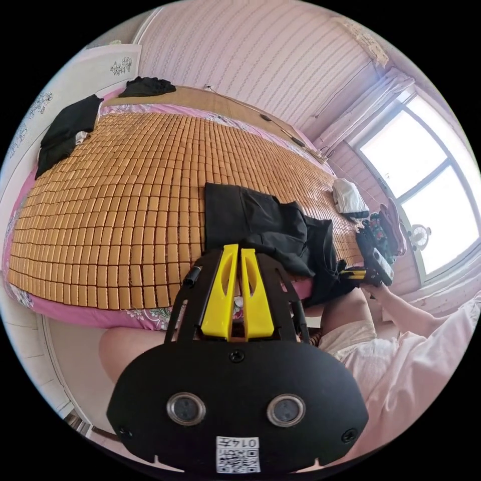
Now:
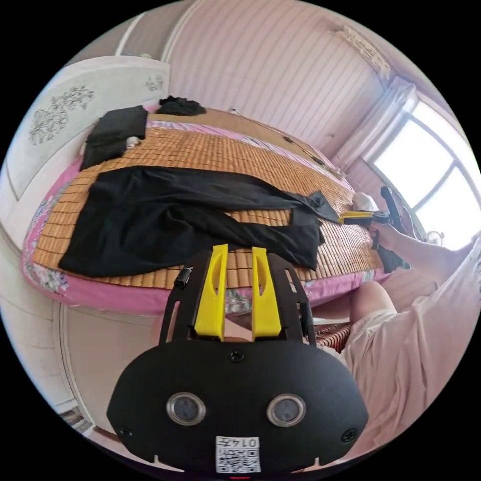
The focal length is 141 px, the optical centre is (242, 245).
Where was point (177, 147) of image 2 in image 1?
[126, 133]
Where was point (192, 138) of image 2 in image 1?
[146, 121]
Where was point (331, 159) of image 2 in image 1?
[313, 141]
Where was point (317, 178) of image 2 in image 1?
[294, 160]
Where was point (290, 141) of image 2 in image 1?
[268, 119]
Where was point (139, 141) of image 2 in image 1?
[88, 134]
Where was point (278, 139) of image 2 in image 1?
[254, 117]
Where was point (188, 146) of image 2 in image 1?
[138, 131]
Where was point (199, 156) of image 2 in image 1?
[146, 142]
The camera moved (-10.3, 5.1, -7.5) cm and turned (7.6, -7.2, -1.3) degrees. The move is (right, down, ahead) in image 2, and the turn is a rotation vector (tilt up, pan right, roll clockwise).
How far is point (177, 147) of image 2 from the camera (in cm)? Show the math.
Same point in image 1: (126, 133)
Lens distortion: too large to triangulate
Depth ≈ 51.0 cm
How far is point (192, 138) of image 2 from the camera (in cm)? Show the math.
Same point in image 1: (146, 121)
Lens distortion: too large to triangulate
Depth ≈ 59.2 cm
